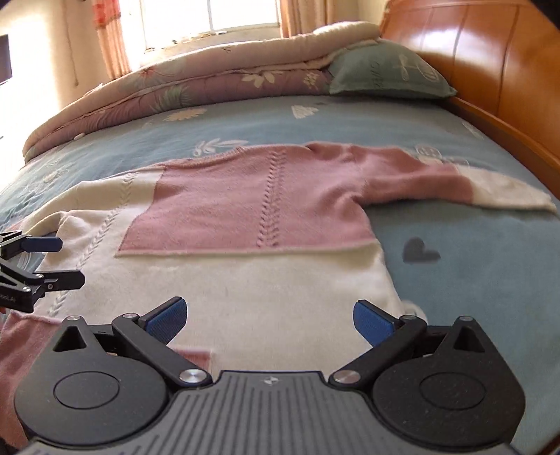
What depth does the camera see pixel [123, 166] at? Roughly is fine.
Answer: Looks like 48 centimeters.
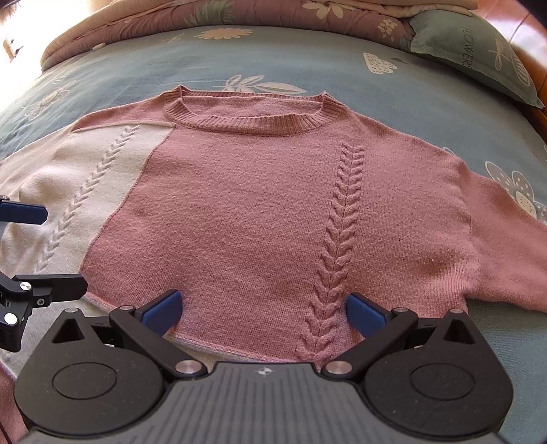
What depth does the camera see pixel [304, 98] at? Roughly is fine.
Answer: Looks like 27 centimeters.
